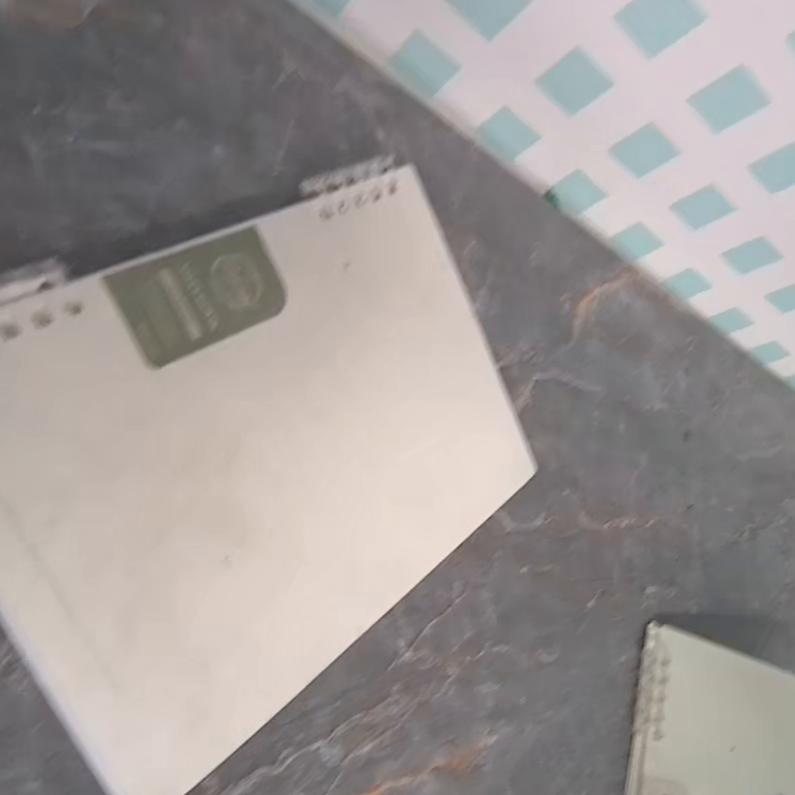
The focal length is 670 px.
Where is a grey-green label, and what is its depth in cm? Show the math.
Location: (209, 291)
Edge pixels: (128, 323), (270, 259)
Apparent span = √((270 - 128)² + (323 - 259)²) = 156 px
True span ≈ 5.9 cm
Distance from the camera = focal length · true span / apparent span = 670 · 5.9 / 156 = 25.3 cm
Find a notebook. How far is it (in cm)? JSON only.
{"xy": [203, 440], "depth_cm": 23.0}
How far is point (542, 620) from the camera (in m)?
0.336
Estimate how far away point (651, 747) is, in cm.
37.6
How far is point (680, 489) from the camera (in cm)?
42.5
